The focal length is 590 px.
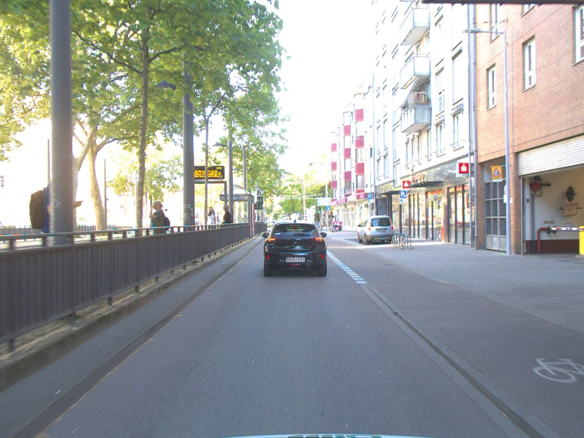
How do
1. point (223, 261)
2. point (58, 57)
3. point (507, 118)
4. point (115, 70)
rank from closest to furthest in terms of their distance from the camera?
point (58, 57) < point (115, 70) < point (223, 261) < point (507, 118)

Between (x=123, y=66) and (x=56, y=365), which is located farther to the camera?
(x=123, y=66)

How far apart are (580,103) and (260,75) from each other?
11.7 m

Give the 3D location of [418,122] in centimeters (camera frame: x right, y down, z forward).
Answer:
(774, -565, 3588)

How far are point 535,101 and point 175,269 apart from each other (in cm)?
1557

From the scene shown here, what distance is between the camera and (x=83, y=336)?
635 cm

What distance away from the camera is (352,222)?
241ft

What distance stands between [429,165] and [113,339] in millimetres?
31767

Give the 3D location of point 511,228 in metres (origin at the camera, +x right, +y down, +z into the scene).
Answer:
(8.83, 0.38, 23.54)

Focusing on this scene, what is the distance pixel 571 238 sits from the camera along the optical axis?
2390 cm

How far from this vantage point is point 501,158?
81.9 ft

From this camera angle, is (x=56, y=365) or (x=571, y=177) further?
(x=571, y=177)

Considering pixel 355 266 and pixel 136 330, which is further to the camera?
pixel 355 266

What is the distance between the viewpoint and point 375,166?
185 feet

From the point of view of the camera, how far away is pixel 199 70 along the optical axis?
10.8m

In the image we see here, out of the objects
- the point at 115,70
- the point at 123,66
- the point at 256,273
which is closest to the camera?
the point at 115,70

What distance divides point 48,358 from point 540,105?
65.5ft

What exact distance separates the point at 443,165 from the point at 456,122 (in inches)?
113

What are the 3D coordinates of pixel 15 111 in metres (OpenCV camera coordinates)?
(-20.14, -7.46, 43.36)

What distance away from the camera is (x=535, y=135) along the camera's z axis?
2158 cm

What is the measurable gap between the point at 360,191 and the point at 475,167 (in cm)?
3591

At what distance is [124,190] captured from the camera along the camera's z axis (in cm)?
6941

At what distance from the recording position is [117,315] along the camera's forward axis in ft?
25.2
